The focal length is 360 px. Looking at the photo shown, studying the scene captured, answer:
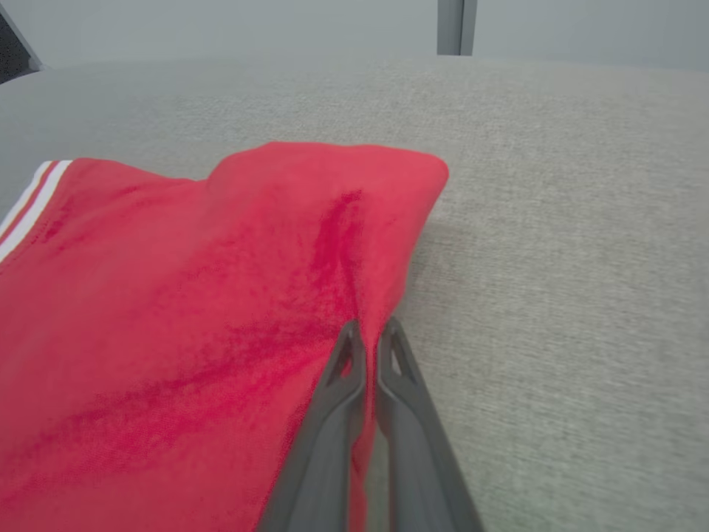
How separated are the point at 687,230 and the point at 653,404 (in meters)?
0.089

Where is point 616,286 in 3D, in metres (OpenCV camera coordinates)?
(0.102, 0.008, 0.138)

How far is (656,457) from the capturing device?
0.325 feet

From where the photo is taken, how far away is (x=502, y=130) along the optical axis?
21.9 centimetres

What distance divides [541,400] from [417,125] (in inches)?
6.90

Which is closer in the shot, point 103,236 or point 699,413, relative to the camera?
point 699,413

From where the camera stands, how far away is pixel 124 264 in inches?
5.41

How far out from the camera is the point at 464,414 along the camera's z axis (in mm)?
114

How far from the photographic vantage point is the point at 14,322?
0.443 ft

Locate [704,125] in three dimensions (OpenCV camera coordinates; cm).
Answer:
(20.3, -8.2, 20.5)

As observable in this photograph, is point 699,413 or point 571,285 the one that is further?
point 571,285

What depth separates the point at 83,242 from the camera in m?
0.159

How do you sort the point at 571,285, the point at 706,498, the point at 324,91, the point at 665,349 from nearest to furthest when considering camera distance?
the point at 706,498
the point at 665,349
the point at 571,285
the point at 324,91

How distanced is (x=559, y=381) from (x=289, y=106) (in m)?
0.250

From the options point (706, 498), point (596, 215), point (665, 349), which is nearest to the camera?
point (706, 498)

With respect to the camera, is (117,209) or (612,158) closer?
(117,209)

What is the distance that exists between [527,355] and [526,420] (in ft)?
0.076

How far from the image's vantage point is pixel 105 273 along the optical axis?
0.137m

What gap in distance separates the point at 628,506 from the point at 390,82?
0.283 meters

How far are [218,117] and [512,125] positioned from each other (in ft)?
0.669

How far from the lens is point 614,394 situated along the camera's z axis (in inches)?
4.41

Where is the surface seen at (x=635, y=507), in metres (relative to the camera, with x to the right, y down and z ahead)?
(0.079, 0.068, 0.093)

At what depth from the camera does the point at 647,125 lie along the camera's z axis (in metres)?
0.211
